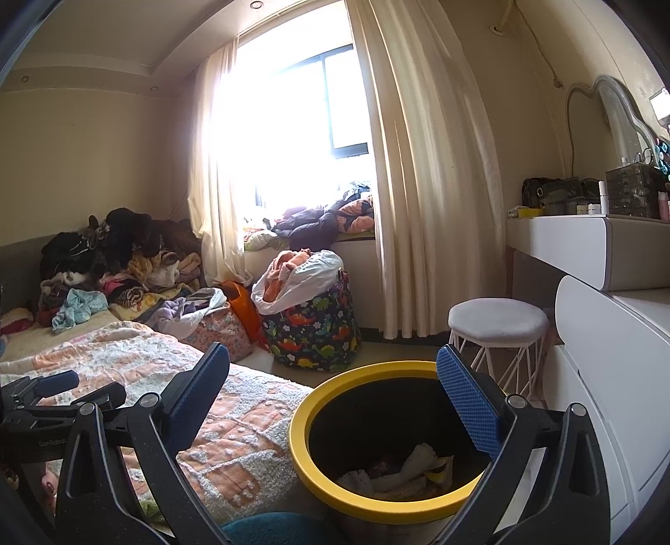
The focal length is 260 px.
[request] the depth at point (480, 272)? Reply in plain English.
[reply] 1.12 m, roughly.
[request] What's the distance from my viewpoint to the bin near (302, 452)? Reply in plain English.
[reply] The camera is 0.22 m from the bin near (302, 452).
